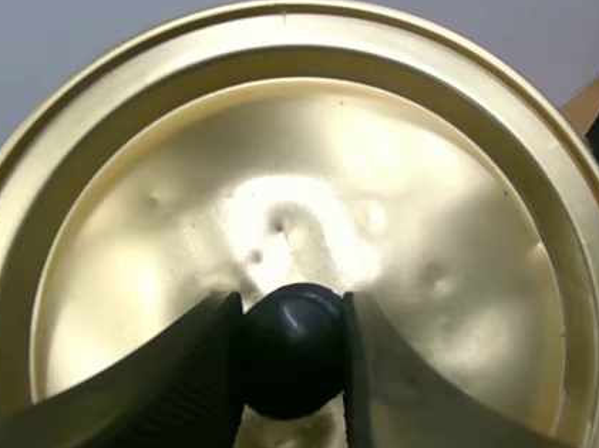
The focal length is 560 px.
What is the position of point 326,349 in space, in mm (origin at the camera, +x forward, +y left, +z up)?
(117, -6, -26)

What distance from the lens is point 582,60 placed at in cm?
59.6

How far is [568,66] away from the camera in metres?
0.588

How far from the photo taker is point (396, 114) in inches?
5.91

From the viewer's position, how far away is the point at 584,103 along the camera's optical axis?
614 mm

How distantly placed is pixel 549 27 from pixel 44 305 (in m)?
0.551

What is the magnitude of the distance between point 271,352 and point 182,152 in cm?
6.4

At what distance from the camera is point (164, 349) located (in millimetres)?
97

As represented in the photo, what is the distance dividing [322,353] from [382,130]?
0.065 meters

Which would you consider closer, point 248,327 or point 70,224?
point 248,327

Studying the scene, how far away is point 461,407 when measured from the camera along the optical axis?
7.0 cm

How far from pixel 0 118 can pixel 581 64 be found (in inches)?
22.71

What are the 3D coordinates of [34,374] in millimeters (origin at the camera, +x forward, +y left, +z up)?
(151, 67, -38)

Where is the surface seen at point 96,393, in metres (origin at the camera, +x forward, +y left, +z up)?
(0.081, 0.028, -0.023)

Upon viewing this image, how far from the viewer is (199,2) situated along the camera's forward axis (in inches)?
14.10

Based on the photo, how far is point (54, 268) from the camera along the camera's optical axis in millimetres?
153

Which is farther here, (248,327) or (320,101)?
(320,101)

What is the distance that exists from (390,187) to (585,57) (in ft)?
1.873

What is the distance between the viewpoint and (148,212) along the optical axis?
0.152 metres
